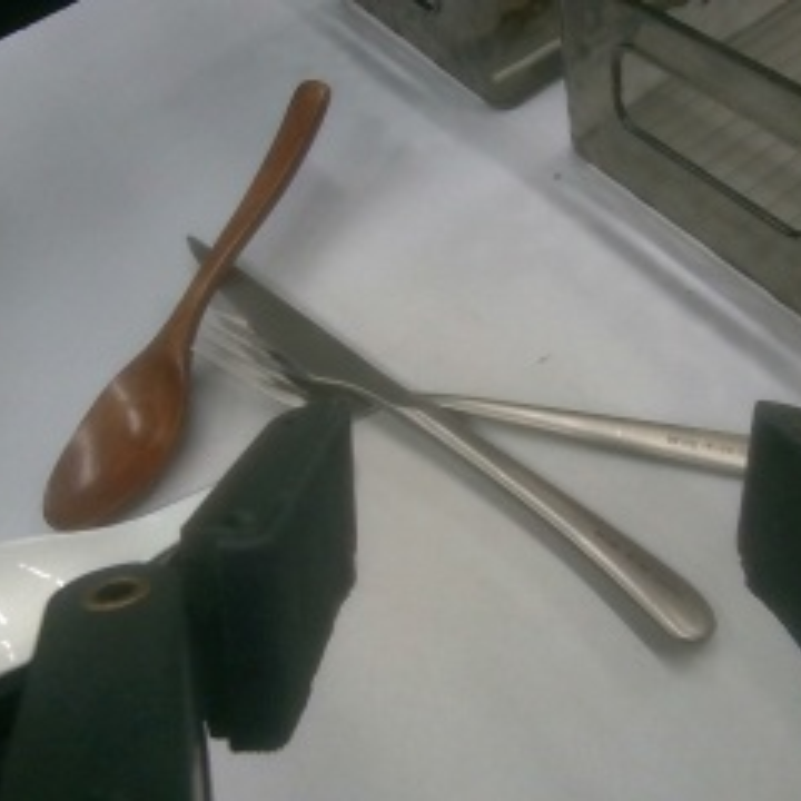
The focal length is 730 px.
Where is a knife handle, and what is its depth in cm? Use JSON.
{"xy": [652, 585], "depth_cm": 19.0}
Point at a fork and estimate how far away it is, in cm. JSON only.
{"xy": [705, 448], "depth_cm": 21.2}
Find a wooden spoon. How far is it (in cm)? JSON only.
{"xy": [121, 442], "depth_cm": 23.2}
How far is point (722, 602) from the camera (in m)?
0.19
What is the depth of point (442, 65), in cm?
32.7
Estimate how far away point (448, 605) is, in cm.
20.4
